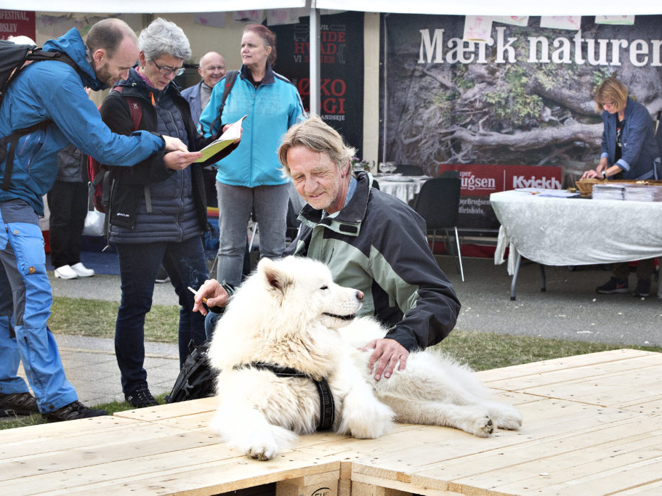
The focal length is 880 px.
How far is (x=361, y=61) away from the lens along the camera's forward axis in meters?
11.2

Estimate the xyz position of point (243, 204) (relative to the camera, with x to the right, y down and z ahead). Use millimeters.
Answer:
(-734, -367, 7392)

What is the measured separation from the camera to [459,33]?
11.0m

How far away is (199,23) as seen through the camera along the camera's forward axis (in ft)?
37.0

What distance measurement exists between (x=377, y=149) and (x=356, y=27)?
1569mm

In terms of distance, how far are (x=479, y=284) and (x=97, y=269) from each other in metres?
4.62

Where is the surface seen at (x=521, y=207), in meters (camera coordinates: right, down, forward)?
(1.92, -0.41, 8.92)

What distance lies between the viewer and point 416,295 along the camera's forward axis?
11.1 ft

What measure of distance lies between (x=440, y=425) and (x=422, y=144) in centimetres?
838

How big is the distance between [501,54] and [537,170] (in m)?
1.50

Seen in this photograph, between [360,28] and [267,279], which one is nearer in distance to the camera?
[267,279]

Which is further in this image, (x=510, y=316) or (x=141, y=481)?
(x=510, y=316)

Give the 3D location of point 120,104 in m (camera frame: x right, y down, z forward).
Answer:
(-1.25, -0.86, 5.21)

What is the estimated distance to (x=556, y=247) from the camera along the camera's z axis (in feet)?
29.1

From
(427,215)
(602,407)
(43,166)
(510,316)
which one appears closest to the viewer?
(602,407)

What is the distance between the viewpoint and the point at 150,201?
5074 mm

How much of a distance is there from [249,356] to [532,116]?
869 cm

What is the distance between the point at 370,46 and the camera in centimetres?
1119

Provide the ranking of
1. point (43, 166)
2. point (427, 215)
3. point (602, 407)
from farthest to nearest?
point (427, 215) → point (43, 166) → point (602, 407)

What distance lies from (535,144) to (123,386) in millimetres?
7247

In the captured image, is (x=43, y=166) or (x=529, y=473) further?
(x=43, y=166)

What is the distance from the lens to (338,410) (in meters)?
3.07

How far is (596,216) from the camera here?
8.65 m
